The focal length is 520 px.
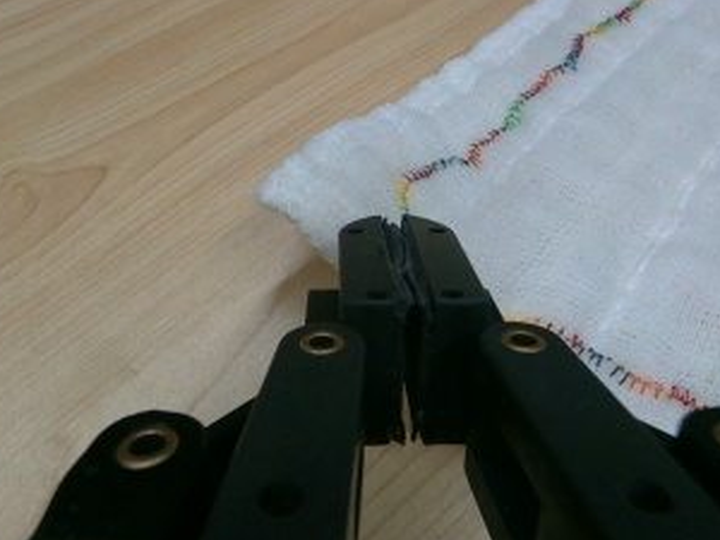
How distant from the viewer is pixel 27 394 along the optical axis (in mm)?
119

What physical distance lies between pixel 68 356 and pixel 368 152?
91 mm

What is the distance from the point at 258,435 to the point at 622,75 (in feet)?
0.59

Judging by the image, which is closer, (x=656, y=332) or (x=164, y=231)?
(x=656, y=332)

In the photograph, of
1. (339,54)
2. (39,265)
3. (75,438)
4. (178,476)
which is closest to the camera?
(178,476)

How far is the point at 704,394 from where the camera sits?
11.2cm

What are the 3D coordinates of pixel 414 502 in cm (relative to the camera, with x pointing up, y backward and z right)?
(-5.0, -11.2, 1.2)

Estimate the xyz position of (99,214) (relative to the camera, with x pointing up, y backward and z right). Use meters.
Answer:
(0.015, -0.143, -0.072)

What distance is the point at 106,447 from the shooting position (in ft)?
0.20

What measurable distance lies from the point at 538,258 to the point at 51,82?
15.9 centimetres

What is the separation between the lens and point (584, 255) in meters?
0.14

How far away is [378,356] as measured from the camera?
84mm

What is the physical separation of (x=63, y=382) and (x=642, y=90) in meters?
0.20

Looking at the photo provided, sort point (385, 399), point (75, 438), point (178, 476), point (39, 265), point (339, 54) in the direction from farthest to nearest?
point (339, 54) > point (39, 265) > point (75, 438) > point (385, 399) > point (178, 476)

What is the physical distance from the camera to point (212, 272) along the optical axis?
13.7cm

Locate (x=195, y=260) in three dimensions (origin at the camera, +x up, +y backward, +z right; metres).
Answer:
(0.003, -0.138, -0.044)

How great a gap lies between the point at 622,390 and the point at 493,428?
51 mm

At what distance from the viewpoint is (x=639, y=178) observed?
0.518 ft

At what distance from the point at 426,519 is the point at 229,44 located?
0.16 meters

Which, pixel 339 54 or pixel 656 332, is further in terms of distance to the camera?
pixel 339 54

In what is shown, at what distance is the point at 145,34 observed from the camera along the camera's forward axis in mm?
180

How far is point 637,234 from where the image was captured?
0.14 m

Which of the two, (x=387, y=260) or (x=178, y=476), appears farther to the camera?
(x=387, y=260)
